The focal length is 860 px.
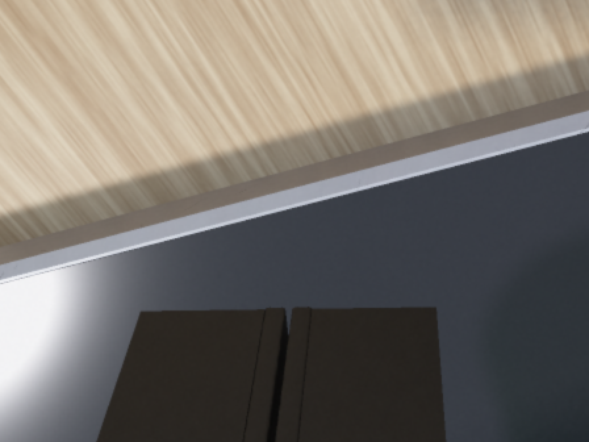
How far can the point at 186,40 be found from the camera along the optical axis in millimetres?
110

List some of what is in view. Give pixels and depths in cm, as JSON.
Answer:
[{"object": "phone", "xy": [541, 265], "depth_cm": 11.4}]

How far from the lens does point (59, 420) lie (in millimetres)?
141

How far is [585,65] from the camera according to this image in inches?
4.17

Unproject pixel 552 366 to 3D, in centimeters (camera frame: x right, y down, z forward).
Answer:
(3.8, 2.2, 12.5)

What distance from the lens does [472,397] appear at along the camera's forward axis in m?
0.130

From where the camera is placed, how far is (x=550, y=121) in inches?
4.08

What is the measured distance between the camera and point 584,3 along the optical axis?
101mm

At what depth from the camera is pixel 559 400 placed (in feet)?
0.423

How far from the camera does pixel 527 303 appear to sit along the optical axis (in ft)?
0.389
